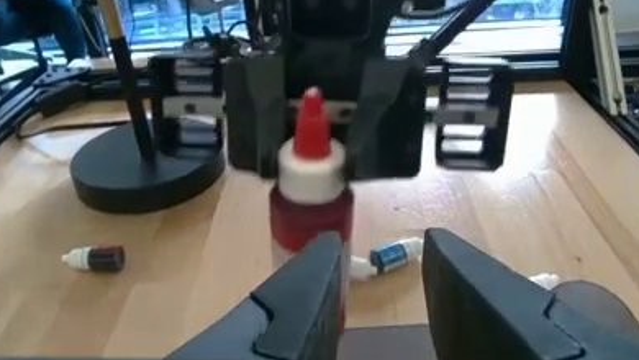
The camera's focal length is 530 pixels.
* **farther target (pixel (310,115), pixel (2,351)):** pixel (2,351)
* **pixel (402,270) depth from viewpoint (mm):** 425
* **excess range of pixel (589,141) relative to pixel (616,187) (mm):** 80
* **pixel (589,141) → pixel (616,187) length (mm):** 95
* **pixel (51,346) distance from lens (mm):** 377
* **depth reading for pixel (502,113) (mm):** 261
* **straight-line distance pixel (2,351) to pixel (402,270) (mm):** 297
